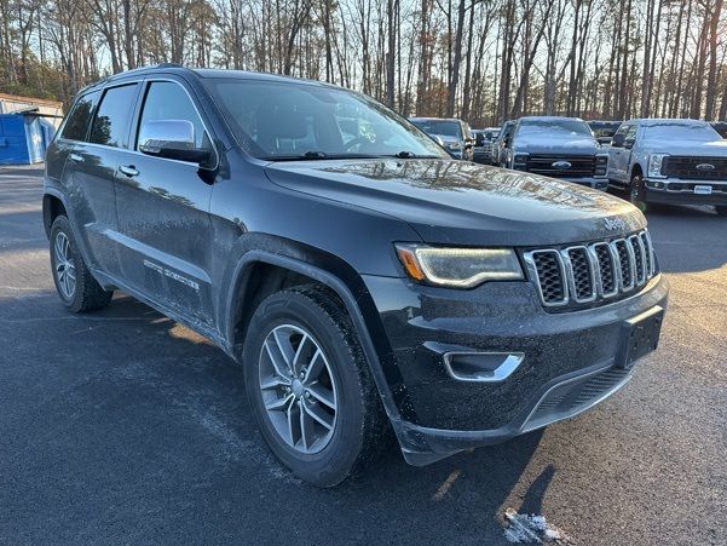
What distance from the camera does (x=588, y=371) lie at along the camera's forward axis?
2.22 metres

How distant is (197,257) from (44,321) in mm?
2556

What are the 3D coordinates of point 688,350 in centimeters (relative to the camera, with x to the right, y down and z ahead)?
(242, 58, 430)

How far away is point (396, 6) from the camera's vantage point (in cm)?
3403

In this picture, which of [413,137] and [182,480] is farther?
[413,137]

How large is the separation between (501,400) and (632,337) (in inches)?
26.6

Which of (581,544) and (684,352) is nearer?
(581,544)

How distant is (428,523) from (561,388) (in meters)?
0.78

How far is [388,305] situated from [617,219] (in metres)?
1.14

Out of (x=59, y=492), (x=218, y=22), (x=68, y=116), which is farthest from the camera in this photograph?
(x=218, y=22)

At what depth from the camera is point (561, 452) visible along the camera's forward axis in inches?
113

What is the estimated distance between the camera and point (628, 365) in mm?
2386

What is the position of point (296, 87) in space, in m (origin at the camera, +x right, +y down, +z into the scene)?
(-0.43, -1.20, 3.71)

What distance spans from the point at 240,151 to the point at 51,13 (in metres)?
61.3

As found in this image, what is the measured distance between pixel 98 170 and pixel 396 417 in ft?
9.99

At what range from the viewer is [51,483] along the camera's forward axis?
8.46ft

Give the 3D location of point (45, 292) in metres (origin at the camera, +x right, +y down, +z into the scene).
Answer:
(-3.16, 0.19, 5.67)

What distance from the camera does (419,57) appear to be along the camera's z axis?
45606 millimetres

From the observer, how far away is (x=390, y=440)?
8.06 ft

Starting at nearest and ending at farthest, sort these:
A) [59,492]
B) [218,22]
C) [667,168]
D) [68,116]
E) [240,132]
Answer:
[59,492], [240,132], [68,116], [667,168], [218,22]

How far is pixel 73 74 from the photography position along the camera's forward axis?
52.2 m

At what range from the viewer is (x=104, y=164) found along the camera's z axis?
3.99 metres

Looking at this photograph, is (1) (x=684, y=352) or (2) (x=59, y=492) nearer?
(2) (x=59, y=492)
